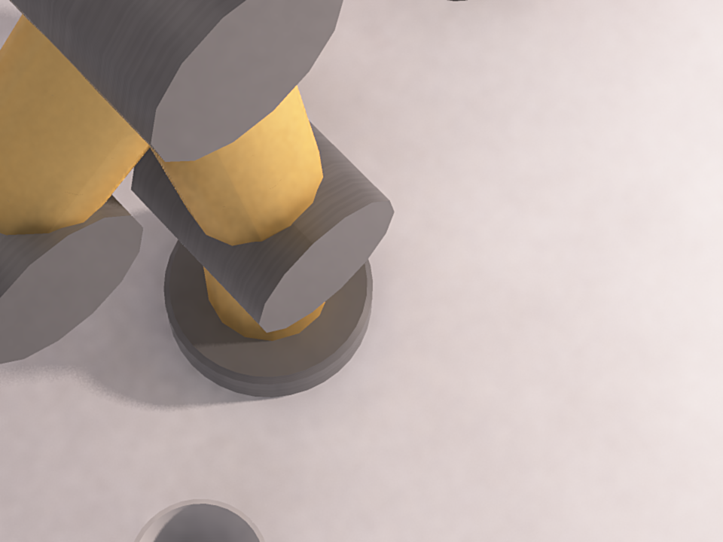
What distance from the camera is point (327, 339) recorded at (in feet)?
3.64

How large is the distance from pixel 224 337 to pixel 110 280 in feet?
0.70

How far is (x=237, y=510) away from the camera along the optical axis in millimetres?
1006

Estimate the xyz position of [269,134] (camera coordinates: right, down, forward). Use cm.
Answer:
(-4.5, -6.7, 82.0)

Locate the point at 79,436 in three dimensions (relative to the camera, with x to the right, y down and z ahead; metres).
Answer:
(-0.189, 0.111, 1.115)

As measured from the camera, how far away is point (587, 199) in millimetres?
1192

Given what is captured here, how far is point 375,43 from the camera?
1.24 meters

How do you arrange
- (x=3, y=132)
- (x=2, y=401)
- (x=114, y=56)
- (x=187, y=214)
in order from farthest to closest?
1. (x=2, y=401)
2. (x=187, y=214)
3. (x=3, y=132)
4. (x=114, y=56)

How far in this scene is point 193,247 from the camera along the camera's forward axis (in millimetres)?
979

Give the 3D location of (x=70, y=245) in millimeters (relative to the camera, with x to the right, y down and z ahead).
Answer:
(-146, -13, 833)

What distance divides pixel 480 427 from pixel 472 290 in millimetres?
99

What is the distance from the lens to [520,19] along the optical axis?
1248mm

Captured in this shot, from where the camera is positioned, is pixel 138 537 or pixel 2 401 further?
pixel 2 401

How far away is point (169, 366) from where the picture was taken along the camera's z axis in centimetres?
113.5

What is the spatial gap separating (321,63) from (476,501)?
347mm

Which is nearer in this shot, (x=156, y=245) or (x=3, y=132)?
(x=3, y=132)

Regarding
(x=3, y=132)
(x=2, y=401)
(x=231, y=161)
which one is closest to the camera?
(x=3, y=132)

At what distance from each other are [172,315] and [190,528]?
0.503ft

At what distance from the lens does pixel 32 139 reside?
2.490ft

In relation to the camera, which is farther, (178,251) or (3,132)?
(178,251)

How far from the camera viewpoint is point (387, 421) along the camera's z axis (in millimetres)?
1124

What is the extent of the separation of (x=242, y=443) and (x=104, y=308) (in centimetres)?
13.8

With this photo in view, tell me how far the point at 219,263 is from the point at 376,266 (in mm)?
223
